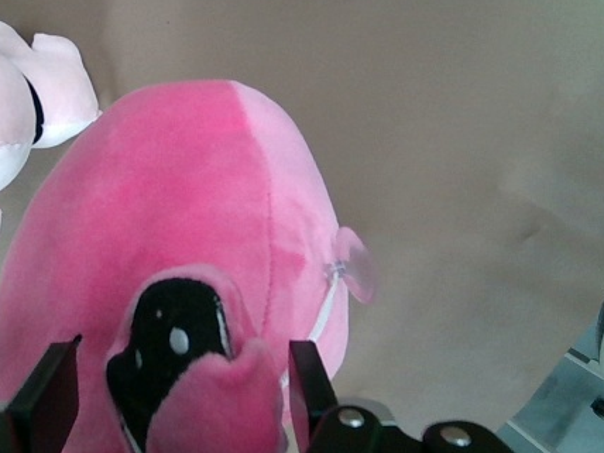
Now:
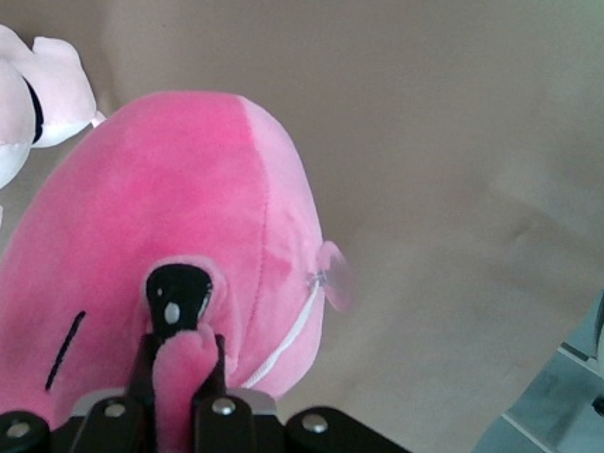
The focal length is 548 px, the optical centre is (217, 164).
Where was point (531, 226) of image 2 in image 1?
[540, 228]
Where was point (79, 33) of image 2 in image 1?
[80, 29]
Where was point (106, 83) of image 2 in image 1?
[108, 82]
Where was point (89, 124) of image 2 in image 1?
[89, 124]
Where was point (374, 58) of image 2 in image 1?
[383, 56]
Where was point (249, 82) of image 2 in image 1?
[254, 81]
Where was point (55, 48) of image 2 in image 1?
[55, 45]
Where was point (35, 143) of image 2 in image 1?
[36, 143]
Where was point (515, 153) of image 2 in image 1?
[525, 153]
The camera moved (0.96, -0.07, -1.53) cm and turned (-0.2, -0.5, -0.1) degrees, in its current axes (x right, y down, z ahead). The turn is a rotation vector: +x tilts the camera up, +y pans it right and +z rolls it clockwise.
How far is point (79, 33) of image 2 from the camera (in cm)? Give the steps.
Same point in image 1: (80, 29)
Lens distortion: small
With the camera's turn undone = (80, 29) rotated by (0.2, 0.5, 0.1) degrees = (85, 27)
Disparity in x = 85 − 79 = 6 px, too small to triangulate
Estimated depth ≈ 48.4 cm
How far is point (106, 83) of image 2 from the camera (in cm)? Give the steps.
Same point in image 1: (108, 82)
Lens distortion: small
With the camera's turn undone = (108, 82) rotated by (0.2, 0.5, 0.1) degrees = (113, 80)
Disparity in x = 113 − 106 = 7 px, too small to triangulate
Estimated depth ≈ 50.5 cm
